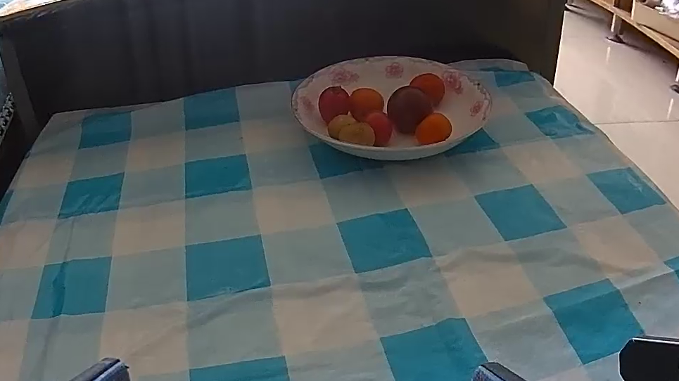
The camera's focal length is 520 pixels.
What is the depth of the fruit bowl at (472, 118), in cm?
46.0
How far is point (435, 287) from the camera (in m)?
0.32
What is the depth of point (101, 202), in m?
0.41
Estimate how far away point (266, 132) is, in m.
0.48
